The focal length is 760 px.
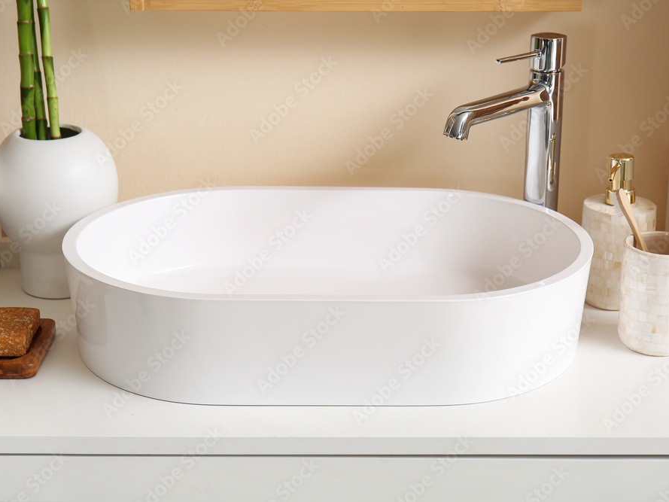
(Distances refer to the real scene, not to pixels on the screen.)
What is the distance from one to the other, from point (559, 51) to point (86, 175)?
619mm

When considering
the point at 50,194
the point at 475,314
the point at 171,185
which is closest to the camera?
the point at 475,314

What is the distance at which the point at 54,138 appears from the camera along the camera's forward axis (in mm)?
1006

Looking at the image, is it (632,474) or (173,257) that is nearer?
(632,474)

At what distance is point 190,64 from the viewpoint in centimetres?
108

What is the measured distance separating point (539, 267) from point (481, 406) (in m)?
0.27

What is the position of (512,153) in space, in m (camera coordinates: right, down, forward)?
(0.26, -0.14, 1.12)

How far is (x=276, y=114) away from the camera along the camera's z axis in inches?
43.6

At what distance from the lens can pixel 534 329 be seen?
2.53ft

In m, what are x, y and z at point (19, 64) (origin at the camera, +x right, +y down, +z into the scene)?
(-0.45, -0.27, 1.09)

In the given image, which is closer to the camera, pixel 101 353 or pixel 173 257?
pixel 101 353

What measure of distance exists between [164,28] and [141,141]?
168mm

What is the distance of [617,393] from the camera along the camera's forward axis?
80cm

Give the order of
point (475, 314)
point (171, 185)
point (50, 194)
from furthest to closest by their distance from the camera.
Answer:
point (171, 185)
point (50, 194)
point (475, 314)

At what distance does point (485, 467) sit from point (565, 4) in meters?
0.59

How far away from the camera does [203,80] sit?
109 cm

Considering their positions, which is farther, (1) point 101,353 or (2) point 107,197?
(2) point 107,197

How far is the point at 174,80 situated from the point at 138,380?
484 millimetres

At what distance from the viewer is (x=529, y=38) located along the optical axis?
41.7 inches

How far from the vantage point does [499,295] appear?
0.74 m

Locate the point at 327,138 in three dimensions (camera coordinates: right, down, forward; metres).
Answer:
(-0.01, -0.17, 1.12)

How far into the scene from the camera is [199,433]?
74 centimetres

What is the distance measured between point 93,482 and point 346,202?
499 millimetres
